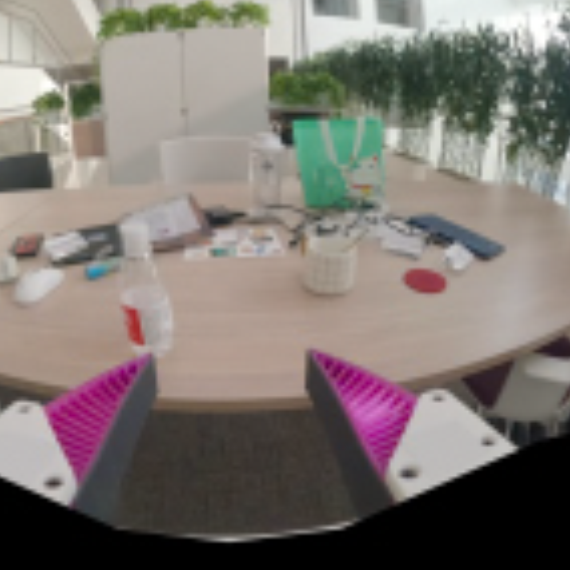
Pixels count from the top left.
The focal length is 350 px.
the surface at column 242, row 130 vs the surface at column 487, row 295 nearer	The surface at column 487, row 295
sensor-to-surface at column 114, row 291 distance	0.6 m
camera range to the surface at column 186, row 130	2.8 m
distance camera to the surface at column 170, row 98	2.7 m
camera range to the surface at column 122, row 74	2.4 m
